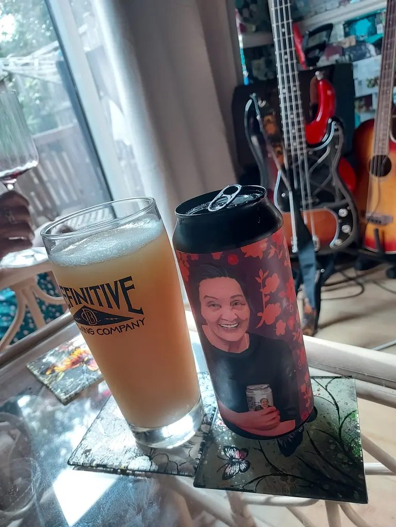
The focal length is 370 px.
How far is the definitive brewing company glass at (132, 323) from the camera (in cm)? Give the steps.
Edge pixels: (95, 205), (175, 447)
Real size ≈ 17.5 cm
Size in the image = √((175 − 95)² + (447 − 205)²) = 255 px
Distance = focal length × real size / size in the image = 370 × 17.5 / 255 = 25.4 cm
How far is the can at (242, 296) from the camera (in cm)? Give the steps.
Edge pixels: (216, 190), (283, 437)
Real size ≈ 16.5 cm
Size in the image = √((283 − 216)² + (437 − 190)²) = 256 px
Distance = focal length × real size / size in the image = 370 × 16.5 / 256 = 23.8 cm
